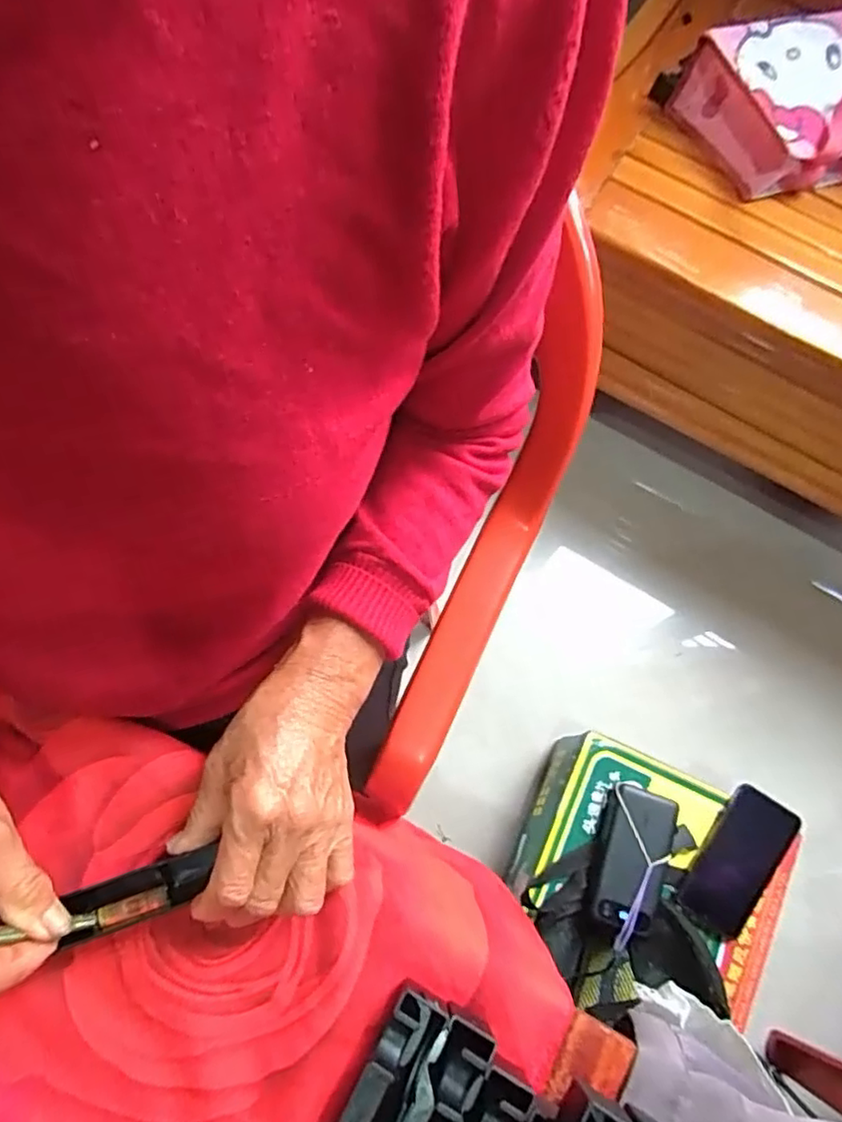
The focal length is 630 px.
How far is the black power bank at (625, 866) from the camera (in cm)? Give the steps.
Edges: (651, 793), (612, 941)
True size ≈ 17.2 cm
Apparent size = √((651 − 612)² + (941 − 793)²) = 153 px
Distance from the camera = focal length × true size / apparent size = 630 × 17.2 / 153 = 70.8 cm
